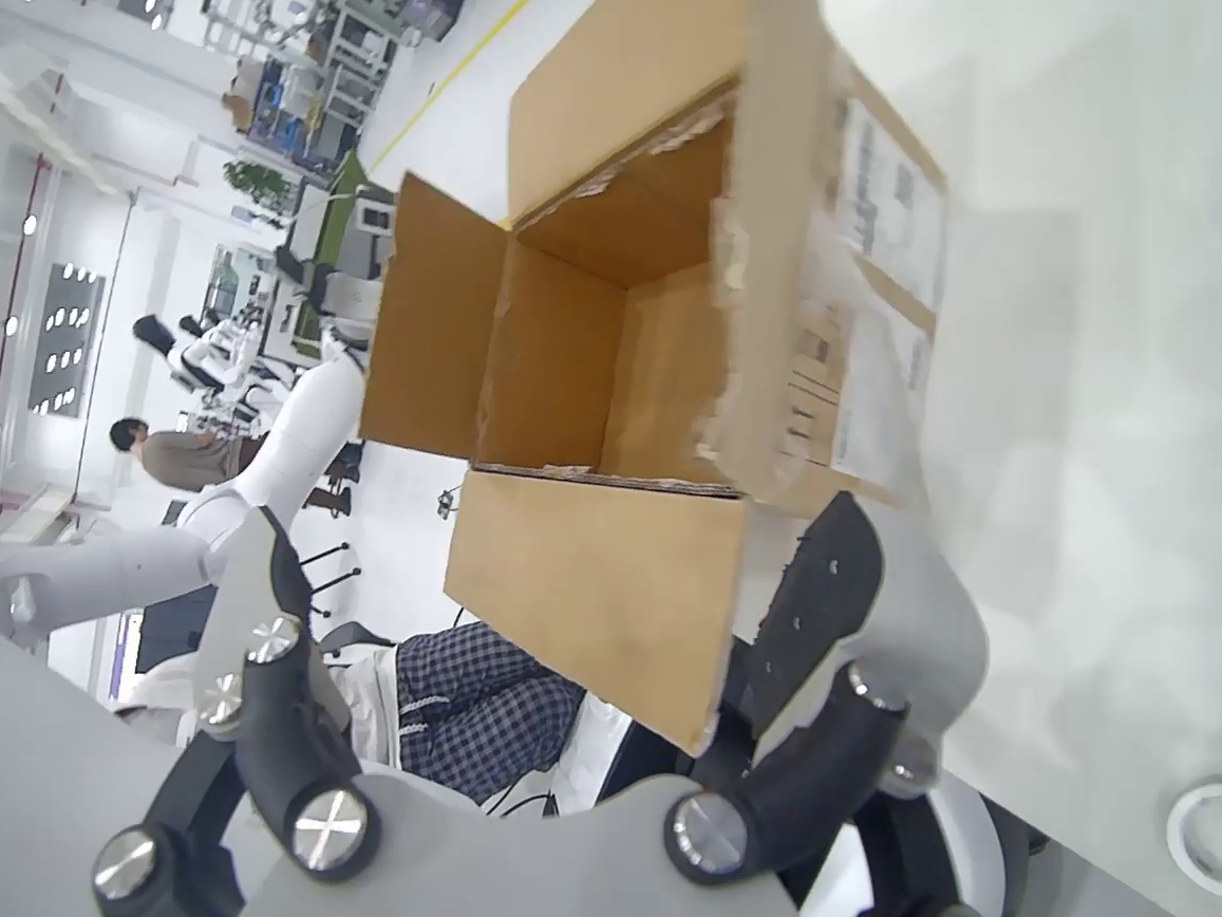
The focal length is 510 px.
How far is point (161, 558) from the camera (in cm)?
55.9
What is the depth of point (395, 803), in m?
0.061
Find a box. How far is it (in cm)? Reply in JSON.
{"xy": [623, 376], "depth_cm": 54.0}
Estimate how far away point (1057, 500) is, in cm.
24.3
